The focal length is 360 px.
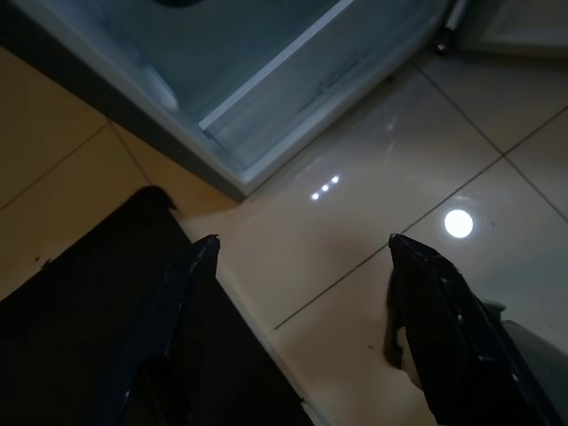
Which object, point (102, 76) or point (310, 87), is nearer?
point (102, 76)

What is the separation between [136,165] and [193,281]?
0.801 metres

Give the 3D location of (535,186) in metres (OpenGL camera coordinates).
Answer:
(0.443, 0.046, -0.642)

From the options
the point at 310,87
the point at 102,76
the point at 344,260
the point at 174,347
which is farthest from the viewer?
the point at 344,260

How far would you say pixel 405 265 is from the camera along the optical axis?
0.101m

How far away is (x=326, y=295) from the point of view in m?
0.686

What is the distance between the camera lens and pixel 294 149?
63.9 centimetres

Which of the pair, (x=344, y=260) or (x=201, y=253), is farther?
(x=344, y=260)

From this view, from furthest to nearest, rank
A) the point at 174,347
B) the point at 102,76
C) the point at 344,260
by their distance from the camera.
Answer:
the point at 344,260
the point at 102,76
the point at 174,347

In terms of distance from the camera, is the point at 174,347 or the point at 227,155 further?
the point at 227,155

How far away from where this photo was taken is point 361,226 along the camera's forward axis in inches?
27.17

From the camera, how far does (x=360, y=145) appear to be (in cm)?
70.6

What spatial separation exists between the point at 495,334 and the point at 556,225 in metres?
0.702

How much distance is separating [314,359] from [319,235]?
231mm

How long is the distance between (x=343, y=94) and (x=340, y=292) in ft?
1.165

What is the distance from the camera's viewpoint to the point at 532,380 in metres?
0.069

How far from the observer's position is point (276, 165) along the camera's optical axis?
648mm

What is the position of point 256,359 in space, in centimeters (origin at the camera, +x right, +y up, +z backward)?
(-5.8, -28.3, -69.4)

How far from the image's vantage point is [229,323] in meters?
0.714

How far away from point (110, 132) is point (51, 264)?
0.329 meters

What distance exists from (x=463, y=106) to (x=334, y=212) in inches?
12.36

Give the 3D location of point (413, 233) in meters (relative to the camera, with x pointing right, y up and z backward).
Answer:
(0.233, -0.040, -0.671)

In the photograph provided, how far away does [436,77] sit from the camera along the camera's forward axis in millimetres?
693
